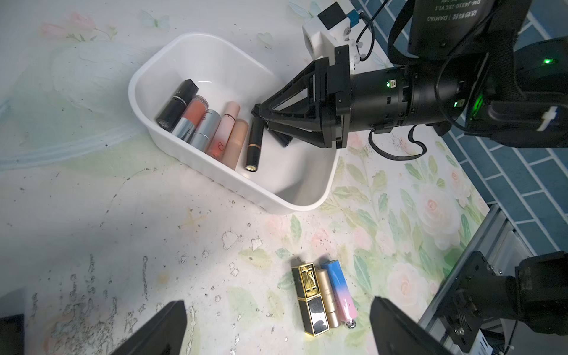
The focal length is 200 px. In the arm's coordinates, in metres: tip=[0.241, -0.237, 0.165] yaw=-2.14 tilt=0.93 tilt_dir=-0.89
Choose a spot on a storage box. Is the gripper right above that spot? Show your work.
Storage box: pixel (221, 175)
Spot straight below the gripper: (224, 289)
Error right in the image ~ -0.022 m
Error up in the image ~ 0.114 m
Image right, in the arm's axes = (cos(yaw), sin(yaw)) = (cos(-2.14), sin(-2.14)) = (-0.539, -0.842)
Image up, in the arm's axes = (-sin(yaw), cos(yaw)) = (0.842, -0.539)
Move = error right * image right + error up * image up = -0.022 * (-0.539, -0.842) + 0.114 * (0.842, -0.539) = (0.108, -0.043) m
Target = tip + move = (0.241, -0.237) + (0.108, -0.043) = (0.349, -0.280) m
Length of the move = sqrt(0.108**2 + (-0.043)**2) = 0.116 m
Lined up (within 0.02 m)? 0.116 >= 0.02, so no
